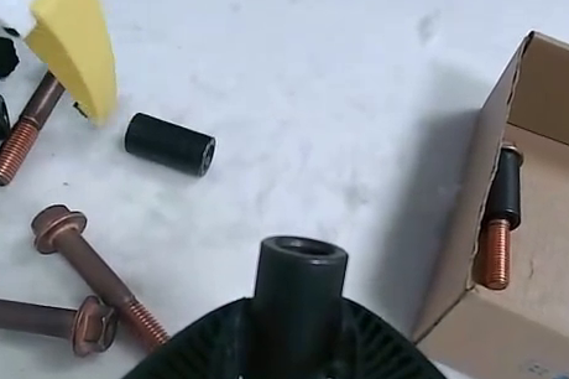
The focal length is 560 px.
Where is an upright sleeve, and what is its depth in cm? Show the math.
Pixel: (299, 275)
Edges: (241, 321), (346, 336)
Size in the image = sqrt((346 - 241)^2 + (336 - 321)^2) = 106 px
Real size: about 2.3 cm
Distance = focal length * real size / size in the image = 560 * 2.3 / 106 = 12.2 cm
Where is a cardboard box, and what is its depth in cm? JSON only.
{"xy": [565, 368], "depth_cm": 18.3}
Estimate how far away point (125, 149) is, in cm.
23.7
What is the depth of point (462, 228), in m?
0.215
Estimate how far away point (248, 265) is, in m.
0.218
